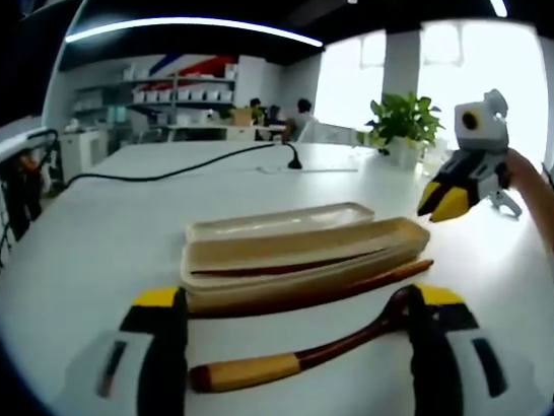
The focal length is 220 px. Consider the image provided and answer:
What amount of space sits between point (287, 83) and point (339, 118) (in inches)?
90.00

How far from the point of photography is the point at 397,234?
222mm

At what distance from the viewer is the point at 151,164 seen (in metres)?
0.459

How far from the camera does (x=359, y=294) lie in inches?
5.73

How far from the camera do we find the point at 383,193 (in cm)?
39.9

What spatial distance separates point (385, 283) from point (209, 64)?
18.136ft

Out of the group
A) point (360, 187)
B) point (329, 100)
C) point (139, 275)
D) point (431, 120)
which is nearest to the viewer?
point (139, 275)

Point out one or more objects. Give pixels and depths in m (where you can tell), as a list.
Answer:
- white table (100, 239)
- wooden spoon (303, 356): 0.093 m
- cutlery case (303, 251): 0.187 m

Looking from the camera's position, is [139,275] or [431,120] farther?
[431,120]

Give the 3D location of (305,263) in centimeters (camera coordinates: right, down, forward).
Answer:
(2.4, 4.7, 17.3)

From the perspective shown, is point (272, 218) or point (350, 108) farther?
point (350, 108)

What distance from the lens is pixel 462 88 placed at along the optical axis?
143.7 centimetres

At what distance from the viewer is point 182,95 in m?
3.919

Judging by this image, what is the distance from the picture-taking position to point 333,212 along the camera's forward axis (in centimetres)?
29.1

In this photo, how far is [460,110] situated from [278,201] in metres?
0.286

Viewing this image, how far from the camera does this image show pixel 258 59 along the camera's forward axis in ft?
14.395

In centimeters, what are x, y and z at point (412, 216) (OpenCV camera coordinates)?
(22.0, 1.7, 29.6)

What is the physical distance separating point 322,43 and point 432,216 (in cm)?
442.6
